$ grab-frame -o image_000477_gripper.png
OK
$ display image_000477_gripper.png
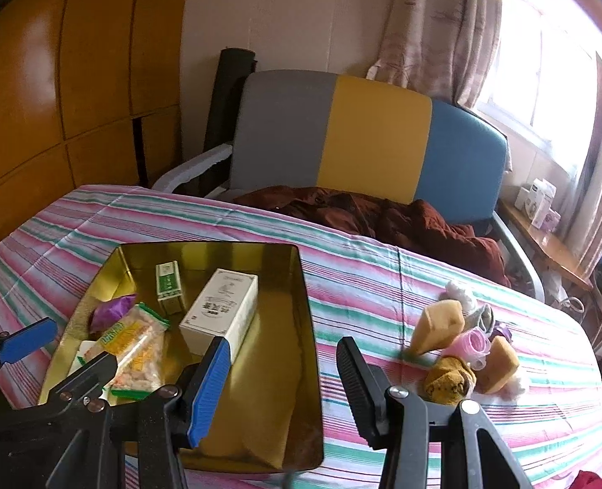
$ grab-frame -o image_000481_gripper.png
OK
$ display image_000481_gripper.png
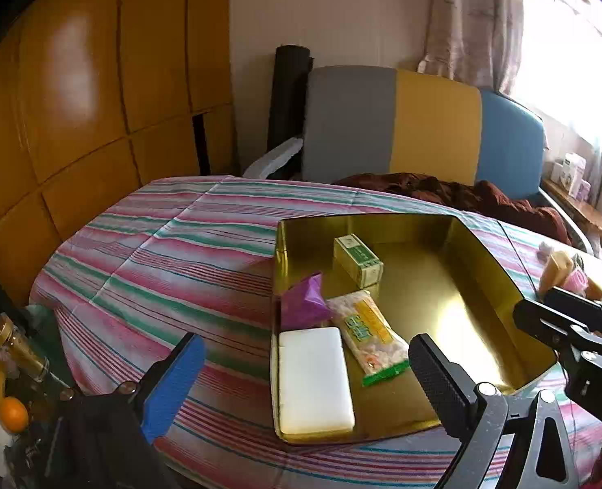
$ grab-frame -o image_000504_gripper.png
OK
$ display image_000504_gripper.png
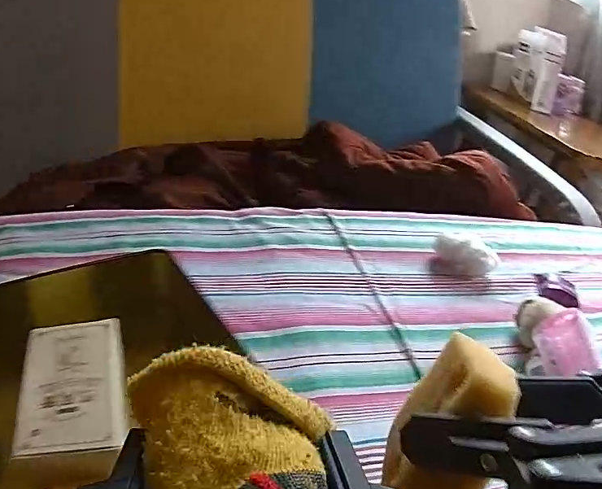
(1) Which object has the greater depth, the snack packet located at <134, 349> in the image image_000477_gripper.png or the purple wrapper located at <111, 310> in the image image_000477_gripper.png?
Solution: The purple wrapper
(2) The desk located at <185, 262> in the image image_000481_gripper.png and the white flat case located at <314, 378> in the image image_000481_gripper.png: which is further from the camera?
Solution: The desk
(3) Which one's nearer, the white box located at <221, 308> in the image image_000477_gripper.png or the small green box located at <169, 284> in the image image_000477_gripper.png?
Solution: The white box
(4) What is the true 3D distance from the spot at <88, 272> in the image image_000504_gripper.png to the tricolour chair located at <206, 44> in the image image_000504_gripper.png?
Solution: Approximately 72.6 centimeters
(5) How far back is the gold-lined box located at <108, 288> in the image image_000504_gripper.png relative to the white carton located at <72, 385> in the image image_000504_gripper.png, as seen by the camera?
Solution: Approximately 10.7 centimeters
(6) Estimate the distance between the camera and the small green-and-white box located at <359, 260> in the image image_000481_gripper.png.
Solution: Approximately 29.3 centimeters
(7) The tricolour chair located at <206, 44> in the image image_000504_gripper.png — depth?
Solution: Approximately 91.5 centimeters
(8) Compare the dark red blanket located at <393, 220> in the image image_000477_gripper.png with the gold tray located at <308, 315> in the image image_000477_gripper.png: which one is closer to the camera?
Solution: The gold tray
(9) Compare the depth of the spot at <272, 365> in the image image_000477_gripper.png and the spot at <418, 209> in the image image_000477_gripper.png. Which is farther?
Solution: The spot at <418, 209> in the image image_000477_gripper.png
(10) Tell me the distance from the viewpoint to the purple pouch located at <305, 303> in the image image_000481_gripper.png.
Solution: Approximately 23.6 centimeters
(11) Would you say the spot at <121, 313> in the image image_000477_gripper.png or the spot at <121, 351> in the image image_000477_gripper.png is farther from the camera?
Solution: The spot at <121, 313> in the image image_000477_gripper.png
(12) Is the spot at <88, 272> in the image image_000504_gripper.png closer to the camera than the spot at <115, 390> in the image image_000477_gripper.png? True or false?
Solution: False
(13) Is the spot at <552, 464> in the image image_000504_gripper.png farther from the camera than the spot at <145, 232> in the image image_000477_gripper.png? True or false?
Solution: False
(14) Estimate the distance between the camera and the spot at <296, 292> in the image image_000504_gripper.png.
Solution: Approximately 40.7 centimeters
